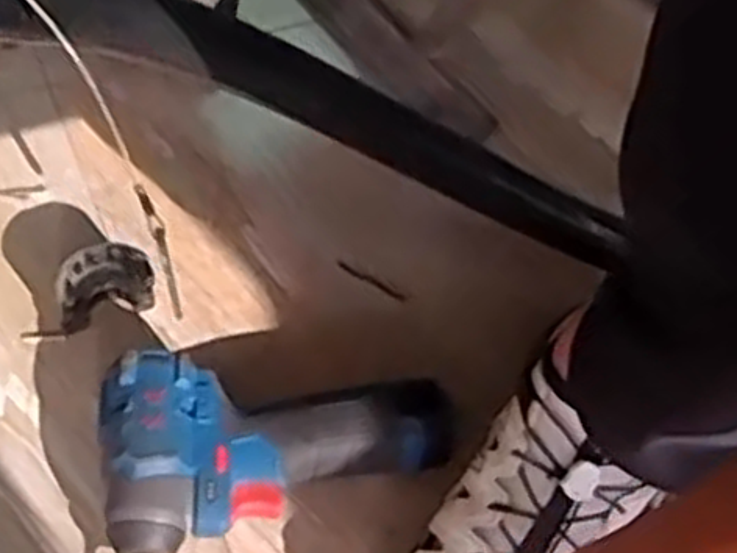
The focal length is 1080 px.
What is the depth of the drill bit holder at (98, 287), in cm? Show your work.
Edges: (56, 287), (155, 287)
Actual span ≈ 5.9 cm
Span in the image = 155 - 56 = 99 px
Depth = focal length * actual span / span in the image = 1080 * 5.9 / 99 = 64.4 cm
